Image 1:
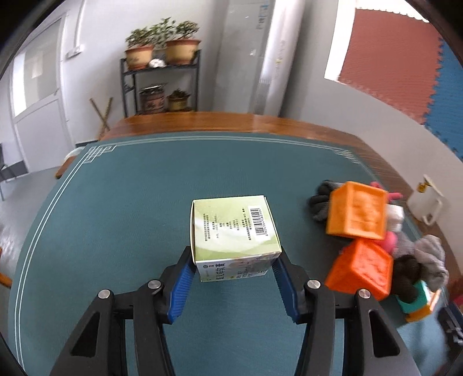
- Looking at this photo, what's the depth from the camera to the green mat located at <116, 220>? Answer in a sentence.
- From the lens, the green mat located at <116, 220> is about 19.5 cm away.
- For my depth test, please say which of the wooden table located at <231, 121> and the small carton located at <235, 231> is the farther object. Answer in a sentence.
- Ranking the wooden table located at <231, 121> and the small carton located at <235, 231> by depth, the farther comes out as the wooden table.
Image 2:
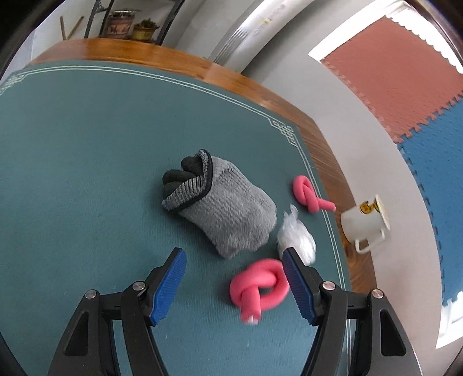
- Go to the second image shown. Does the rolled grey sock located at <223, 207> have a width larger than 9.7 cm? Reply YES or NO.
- NO
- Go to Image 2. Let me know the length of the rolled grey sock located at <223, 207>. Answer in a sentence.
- From one end to the other, the rolled grey sock located at <223, 207> is roughly 9.1 cm.
